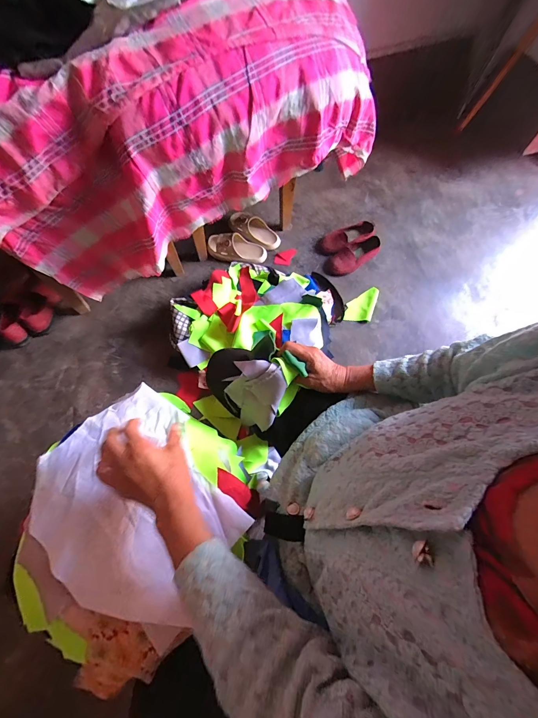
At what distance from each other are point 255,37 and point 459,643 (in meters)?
0.91

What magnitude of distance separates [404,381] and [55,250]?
0.91 meters

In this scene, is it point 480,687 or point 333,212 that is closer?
point 480,687

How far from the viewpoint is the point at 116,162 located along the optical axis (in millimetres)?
643

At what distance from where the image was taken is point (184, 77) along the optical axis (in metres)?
0.58

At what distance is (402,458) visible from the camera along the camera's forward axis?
27.4 centimetres

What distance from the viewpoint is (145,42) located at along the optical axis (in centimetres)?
57.4

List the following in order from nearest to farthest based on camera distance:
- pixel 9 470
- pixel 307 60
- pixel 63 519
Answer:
pixel 63 519 < pixel 307 60 < pixel 9 470

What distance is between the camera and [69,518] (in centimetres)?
42.3

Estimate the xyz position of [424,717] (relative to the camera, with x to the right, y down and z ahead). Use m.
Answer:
(0.088, 0.202, 0.178)

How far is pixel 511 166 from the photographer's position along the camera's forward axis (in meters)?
1.24

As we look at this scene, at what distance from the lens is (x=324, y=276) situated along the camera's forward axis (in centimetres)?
109.9

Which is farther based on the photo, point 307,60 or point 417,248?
point 417,248

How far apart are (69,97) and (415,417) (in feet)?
2.64

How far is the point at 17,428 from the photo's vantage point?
89.0cm

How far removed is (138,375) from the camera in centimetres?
98.3

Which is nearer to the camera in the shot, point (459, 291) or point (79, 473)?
point (79, 473)

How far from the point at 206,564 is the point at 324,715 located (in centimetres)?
15.2

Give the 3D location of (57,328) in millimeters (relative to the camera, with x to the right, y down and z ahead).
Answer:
(-690, -99, 1006)

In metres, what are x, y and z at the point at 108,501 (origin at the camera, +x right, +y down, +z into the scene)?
(-0.222, 0.196, 0.433)

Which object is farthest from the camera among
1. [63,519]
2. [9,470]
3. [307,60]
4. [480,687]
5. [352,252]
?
[352,252]

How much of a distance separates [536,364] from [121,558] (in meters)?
0.50

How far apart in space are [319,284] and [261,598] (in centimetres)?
91.0
